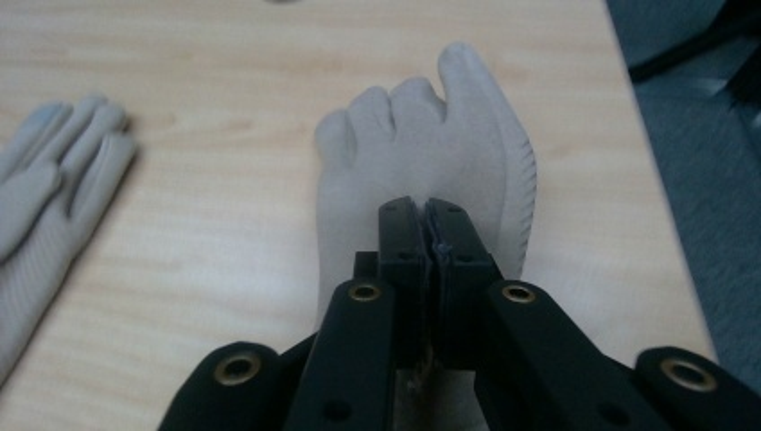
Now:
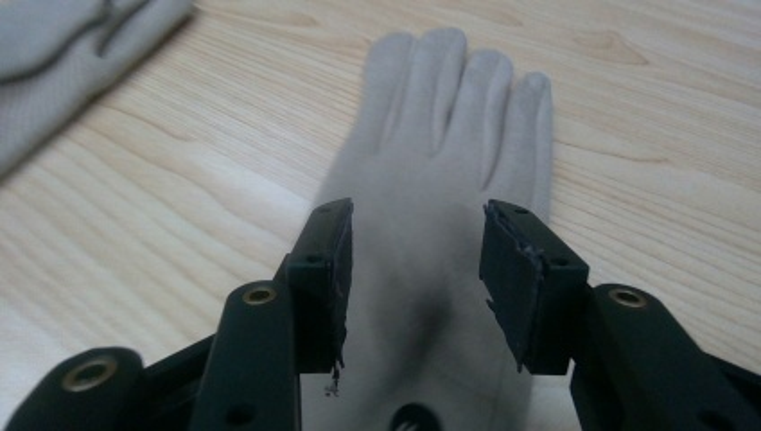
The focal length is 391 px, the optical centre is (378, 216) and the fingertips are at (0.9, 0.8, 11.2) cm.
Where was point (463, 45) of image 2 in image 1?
[384, 92]
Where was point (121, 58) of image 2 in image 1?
[89, 211]
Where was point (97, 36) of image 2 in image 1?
[62, 201]
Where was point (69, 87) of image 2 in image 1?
[52, 255]
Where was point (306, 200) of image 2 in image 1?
[306, 280]
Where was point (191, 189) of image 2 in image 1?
[200, 307]
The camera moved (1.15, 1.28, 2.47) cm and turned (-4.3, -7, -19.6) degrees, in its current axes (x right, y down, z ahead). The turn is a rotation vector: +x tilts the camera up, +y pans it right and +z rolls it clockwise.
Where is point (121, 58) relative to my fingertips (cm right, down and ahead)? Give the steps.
Same point in image 1: (89, 211)
Lens distortion: small
With the camera's turn undone = (89, 211) rotated by (4.3, 7, 19.6) degrees = (175, 101)
Disparity in x = 175 - 121 = 54 px
Pixels from centre = 175 - 378 = -203 px
Depth = (focal length * move right - pixels from centre * move ahead) / disparity = (391 * 1.15 - (-203) * 2.47) / 54 = (449.65 - (-501.41)) / 54 = 951.06 / 54 = 17.6 cm
Right of the camera: about -11.7 cm
Down from the camera: about -7.2 cm
Offset = (right, down, depth) - fingertips = (-11.7, -7.2, 17.6) - (0.9, 0.8, 11.2) = (-12.6, -8.0, 6.4) cm
Would the fingertips close on that exact spot? no
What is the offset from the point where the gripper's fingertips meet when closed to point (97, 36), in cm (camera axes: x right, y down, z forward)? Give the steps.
Same point in image 1: (62, 201)
Lens distortion: small
With the camera's turn undone = (62, 201) rotated by (4.3, 7, 19.6) degrees = (155, 84)
Disparity in x = 155 - 97 = 58 px
Pixels from centre = 155 - 378 = -223 px
Depth = (focal length * move right - pixels from centre * move ahead) / disparity = (391 * 1.15 - (-223) * 2.47) / 58 = (449.65 - (-550.81)) / 58 = 1000.46 / 58 = 17.2 cm
Right of the camera: about -12.5 cm
Down from the camera: about -8.0 cm
Offset = (right, down, depth) - fingertips = (-12.5, -8.0, 17.2) - (0.9, 0.8, 11.2) = (-13.4, -8.8, 6.0) cm
Would the fingertips close on that exact spot? no
